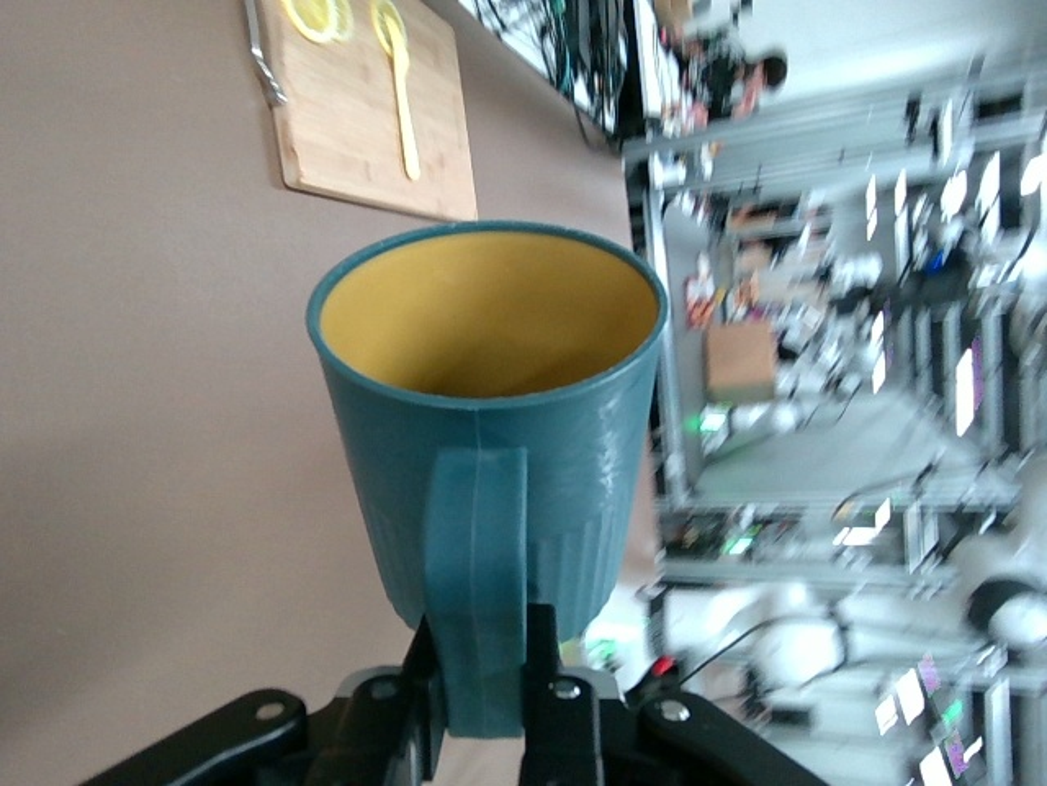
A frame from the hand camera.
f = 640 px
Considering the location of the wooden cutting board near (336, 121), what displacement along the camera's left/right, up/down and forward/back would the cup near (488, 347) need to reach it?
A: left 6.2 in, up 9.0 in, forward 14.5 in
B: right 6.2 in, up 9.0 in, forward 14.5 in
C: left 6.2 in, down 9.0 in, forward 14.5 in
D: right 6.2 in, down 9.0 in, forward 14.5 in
A
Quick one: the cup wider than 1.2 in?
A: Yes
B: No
A
